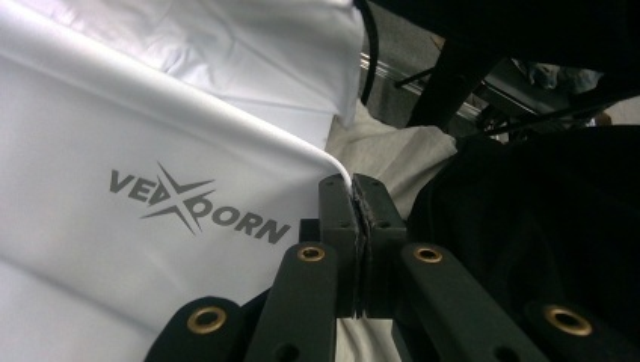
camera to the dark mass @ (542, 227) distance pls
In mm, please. 259 millimeters
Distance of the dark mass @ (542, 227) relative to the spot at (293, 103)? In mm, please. 219 millimeters
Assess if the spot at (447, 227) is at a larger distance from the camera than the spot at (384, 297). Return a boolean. True
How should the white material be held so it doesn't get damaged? Pinch the edge gently, without tugging.
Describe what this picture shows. A dark gripper with brass-coloured rings at its joints is closed on the edge of a smooth white sheet of material with a grey printed logo, with beige and black fabric and some dark equipment behind it.
